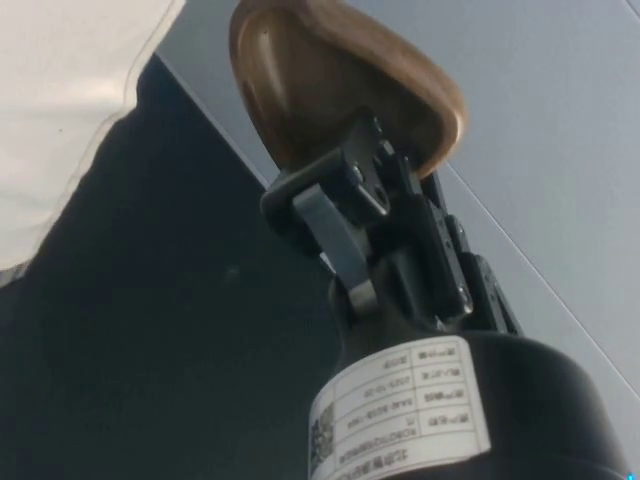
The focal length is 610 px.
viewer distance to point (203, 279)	127.4 centimetres
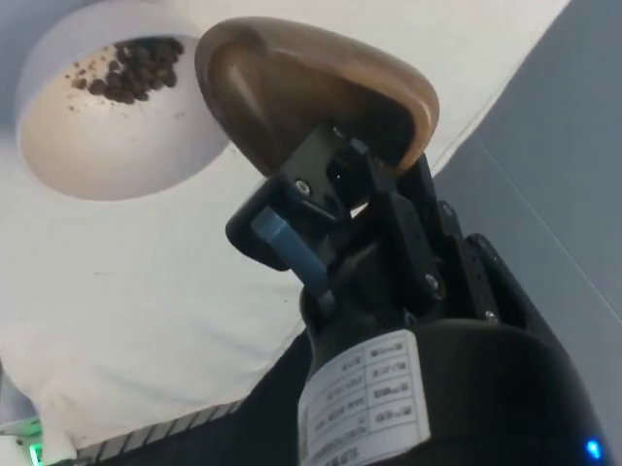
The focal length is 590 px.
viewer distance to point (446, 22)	44.7 centimetres
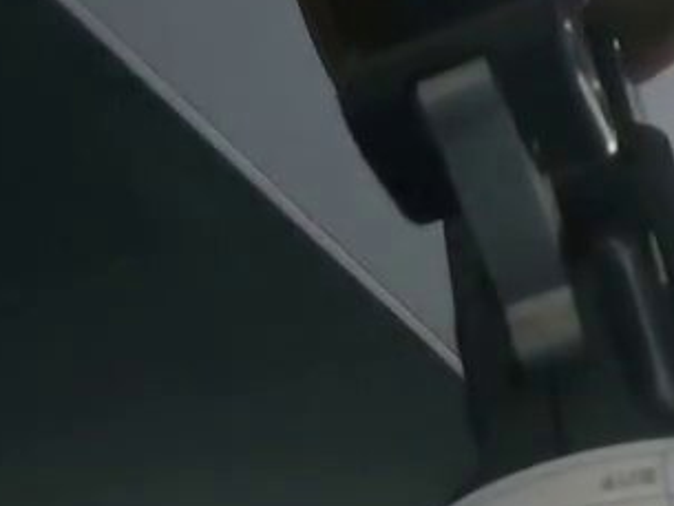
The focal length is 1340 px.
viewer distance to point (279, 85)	147.8 centimetres
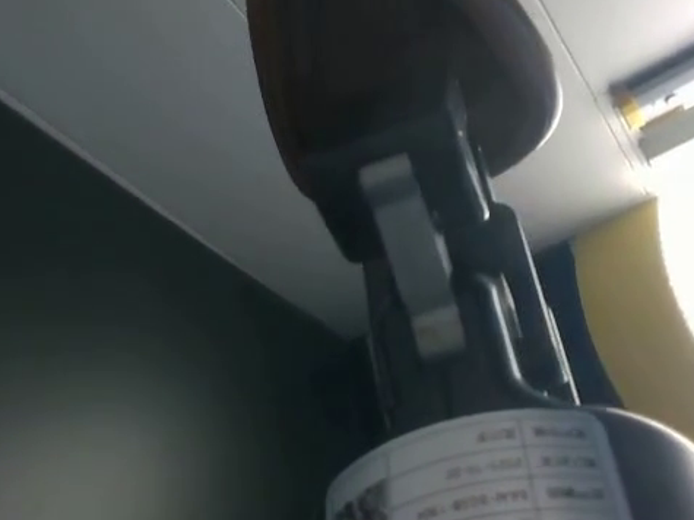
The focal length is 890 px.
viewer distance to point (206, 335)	168.8 centimetres
